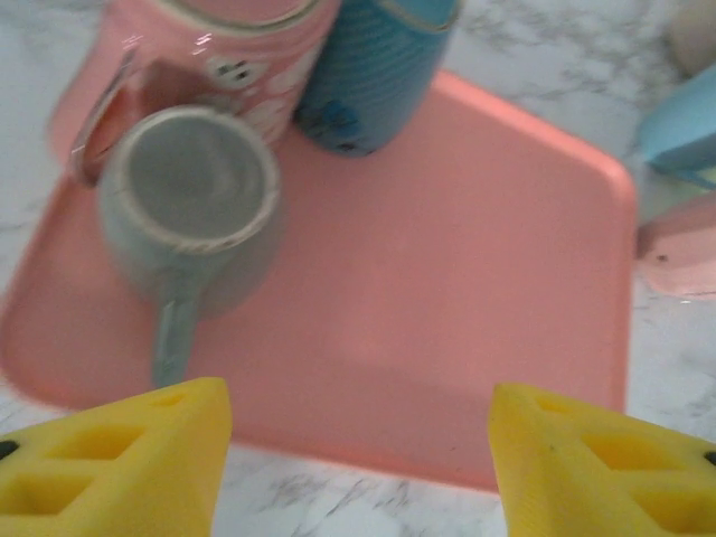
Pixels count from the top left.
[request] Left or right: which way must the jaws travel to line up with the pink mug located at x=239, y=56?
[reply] left
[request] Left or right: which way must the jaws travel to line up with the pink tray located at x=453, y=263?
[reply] right
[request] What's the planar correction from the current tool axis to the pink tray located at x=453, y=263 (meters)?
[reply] right: 0.061 m, down: 0.071 m
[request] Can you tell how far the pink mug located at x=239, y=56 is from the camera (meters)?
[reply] about 0.150 m
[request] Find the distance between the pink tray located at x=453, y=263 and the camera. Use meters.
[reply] about 0.296 m
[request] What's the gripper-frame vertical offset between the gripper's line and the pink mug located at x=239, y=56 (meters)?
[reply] up: 0.062 m
